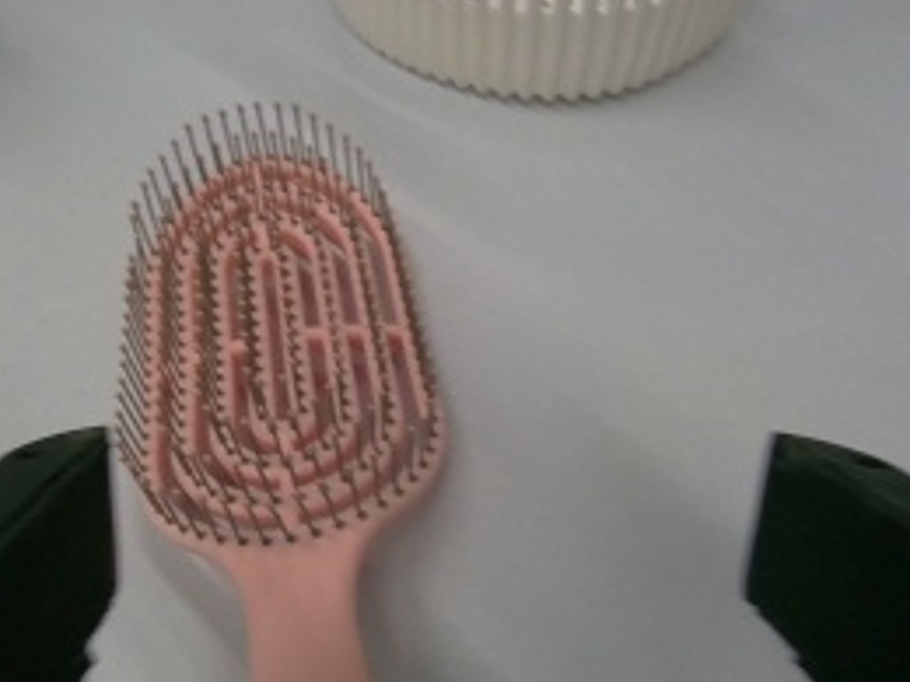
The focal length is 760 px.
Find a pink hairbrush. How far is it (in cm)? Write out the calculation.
Location: (281, 417)
Opposite edges: (127, 465), (439, 465)
Size in pixels = 439 − 127 = 312 px
True size ≈ 7.3 cm
Depth = focal length × true size / size in pixels = 760 × 7.3 / 312 = 17.8 cm
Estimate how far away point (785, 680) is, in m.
0.141
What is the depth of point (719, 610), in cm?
14.9
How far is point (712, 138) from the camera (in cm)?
22.6
